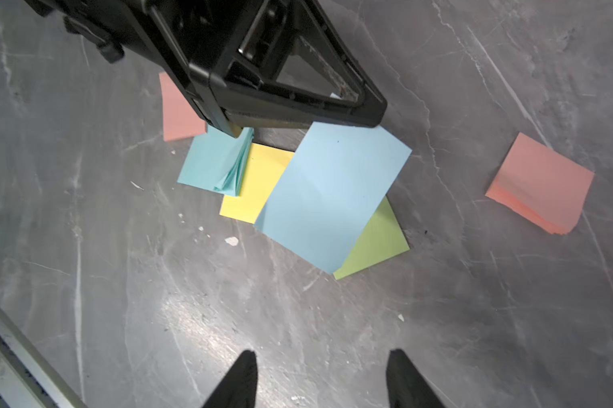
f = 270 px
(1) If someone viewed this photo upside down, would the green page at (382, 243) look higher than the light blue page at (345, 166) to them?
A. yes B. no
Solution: A. yes
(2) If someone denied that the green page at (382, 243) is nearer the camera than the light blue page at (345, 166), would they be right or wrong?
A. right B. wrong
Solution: A. right
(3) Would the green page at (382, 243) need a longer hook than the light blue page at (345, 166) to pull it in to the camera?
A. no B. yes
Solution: B. yes
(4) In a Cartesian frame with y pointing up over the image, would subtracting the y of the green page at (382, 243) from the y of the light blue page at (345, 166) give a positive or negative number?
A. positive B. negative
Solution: A. positive
